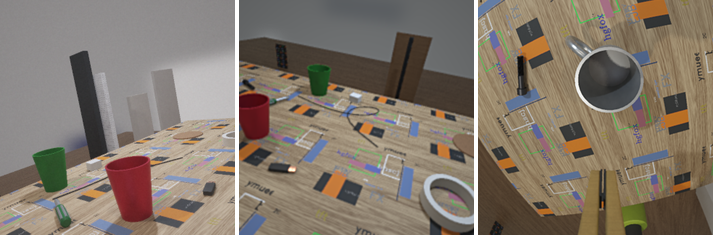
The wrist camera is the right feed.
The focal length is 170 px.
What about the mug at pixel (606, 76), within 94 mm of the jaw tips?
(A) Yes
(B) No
B

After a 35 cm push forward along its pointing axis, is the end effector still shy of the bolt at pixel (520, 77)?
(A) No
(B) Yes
A

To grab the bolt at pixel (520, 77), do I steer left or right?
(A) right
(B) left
B

